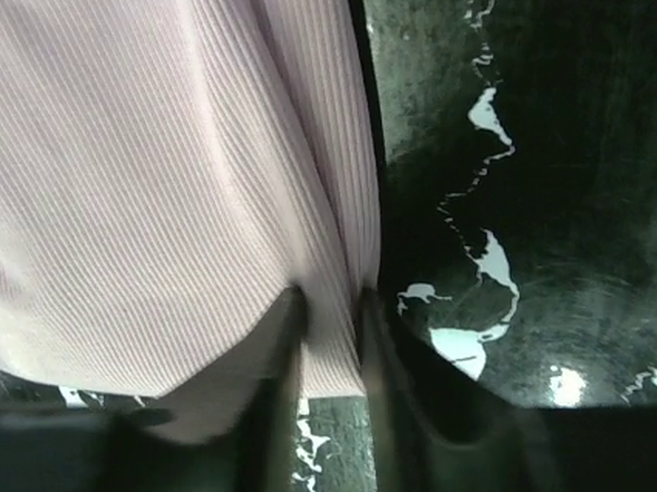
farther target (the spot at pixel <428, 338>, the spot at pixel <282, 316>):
The spot at pixel <428, 338>.
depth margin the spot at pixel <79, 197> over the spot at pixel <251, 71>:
3.0cm.
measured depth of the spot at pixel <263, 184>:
12.7cm.
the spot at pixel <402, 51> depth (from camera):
11.6cm.
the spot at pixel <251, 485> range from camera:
7.8cm.
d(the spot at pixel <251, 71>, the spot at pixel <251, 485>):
7.5cm.
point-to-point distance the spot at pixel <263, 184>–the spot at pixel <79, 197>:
5.0cm.
